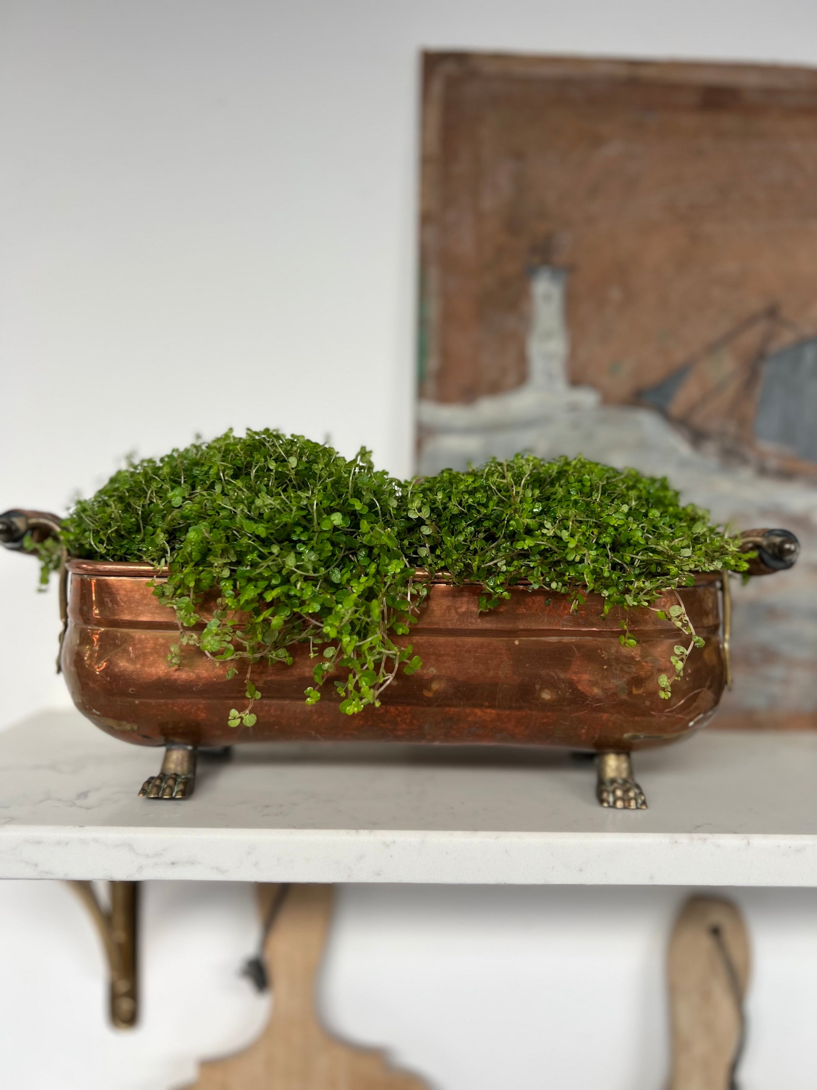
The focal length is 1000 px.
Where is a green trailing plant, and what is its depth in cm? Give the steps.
Pixel: (369, 550)
Edge pixels: (37, 550), (734, 550)
Size in pixels = 734 - 37 = 697 px
Physical size ≈ 32.3 cm
Depth = focal length * physical size / size in pixels = 1000 * 32.3 / 697 = 46.3 cm
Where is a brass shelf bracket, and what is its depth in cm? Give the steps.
Pixel: (116, 945)
Edge pixels: (108, 883), (130, 1028)
Size in pixels = sqrt((130 - 108)^2 + (1028 - 883)^2) = 147 px
Physical size ≈ 9.1 cm
Depth = focal length * physical size / size in pixels = 1000 * 9.1 / 147 = 61.9 cm
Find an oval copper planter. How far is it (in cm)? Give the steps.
Pixel: (438, 702)
Edge pixels: (62, 664), (721, 675)
Size in pixels = sqrt((721 - 62)^2 + (675 - 664)^2) = 659 px
Physical size ≈ 31.4 cm
Depth = focal length * physical size / size in pixels = 1000 * 31.4 / 659 = 47.6 cm
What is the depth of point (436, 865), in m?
0.459
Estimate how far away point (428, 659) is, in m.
0.475
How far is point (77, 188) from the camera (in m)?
0.656
